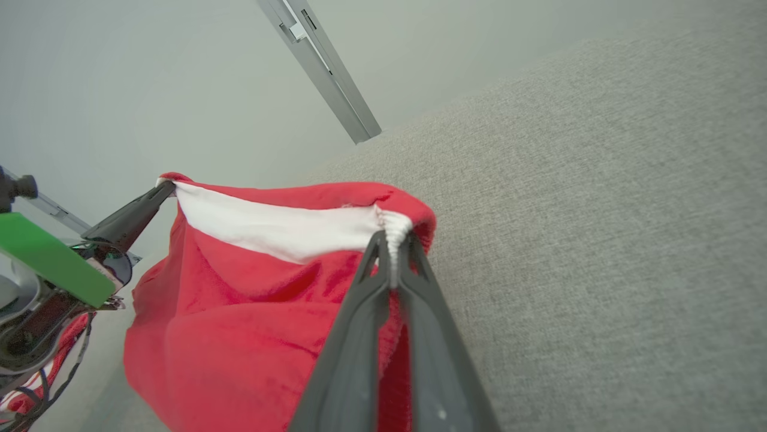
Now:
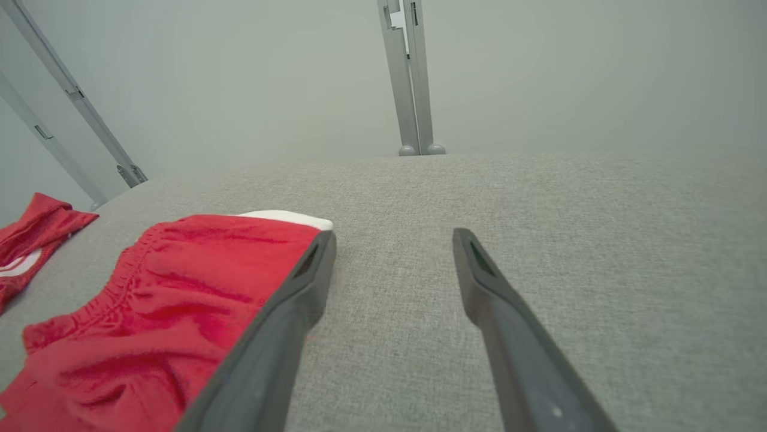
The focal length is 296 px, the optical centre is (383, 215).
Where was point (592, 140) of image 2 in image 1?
[526, 68]
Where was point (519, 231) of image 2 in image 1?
[418, 184]
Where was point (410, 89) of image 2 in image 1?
[338, 90]
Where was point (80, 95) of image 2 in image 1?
[64, 212]
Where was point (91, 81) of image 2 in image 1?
[67, 196]
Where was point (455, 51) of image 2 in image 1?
[361, 38]
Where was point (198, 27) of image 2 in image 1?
[134, 111]
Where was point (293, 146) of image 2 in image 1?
[261, 184]
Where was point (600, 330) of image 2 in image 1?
[483, 249]
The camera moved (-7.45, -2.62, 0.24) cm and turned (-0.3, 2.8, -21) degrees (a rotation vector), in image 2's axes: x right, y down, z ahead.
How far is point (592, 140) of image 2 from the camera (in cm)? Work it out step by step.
Same point in image 1: (526, 68)
Lens distortion: small
Corrected for the turn = (526, 68) rotated by (0.3, -2.8, 21) degrees = (551, 127)
Disparity in x = 551 - 592 = -41 px
Pixels from centre = 551 - 383 = 168 px
Depth = (focal length * move right - pixels from centre * move ahead) / disparity = (296 * (-7.45) - 168 * 0.24) / (-41) = (-2205.2 - 40.32) / (-41) = -2245.52 / (-41) = 54.8 cm
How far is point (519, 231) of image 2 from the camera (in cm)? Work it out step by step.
Same point in image 1: (418, 184)
Lens distortion: small
Corrected for the turn = (418, 184) rotated by (0.3, -2.8, 21) degrees = (413, 195)
Disparity in x = 413 - 519 = -106 px
Pixels from centre = 413 - 383 = 30 px
Depth = (focal length * move right - pixels from centre * move ahead) / disparity = (296 * (-7.45) - 30 * 0.24) / (-106) = (-2205.2 - 7.2) / (-106) = -2212.4 / (-106) = 20.9 cm
